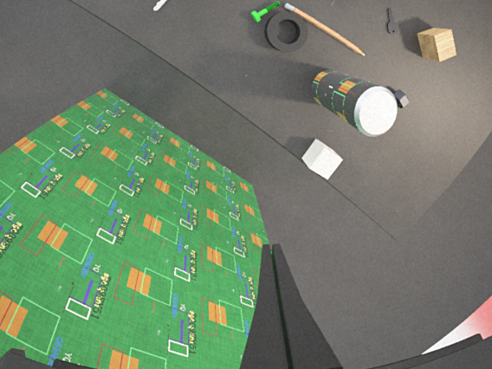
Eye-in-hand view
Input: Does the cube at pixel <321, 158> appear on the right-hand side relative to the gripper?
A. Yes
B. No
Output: A
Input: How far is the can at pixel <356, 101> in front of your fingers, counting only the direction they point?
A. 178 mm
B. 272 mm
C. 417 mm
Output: A
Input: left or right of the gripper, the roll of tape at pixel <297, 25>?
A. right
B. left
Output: A
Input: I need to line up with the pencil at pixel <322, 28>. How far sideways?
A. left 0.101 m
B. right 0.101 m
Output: B
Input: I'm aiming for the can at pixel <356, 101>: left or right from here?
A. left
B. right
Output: B
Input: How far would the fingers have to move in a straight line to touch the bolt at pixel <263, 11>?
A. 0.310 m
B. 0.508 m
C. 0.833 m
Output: A
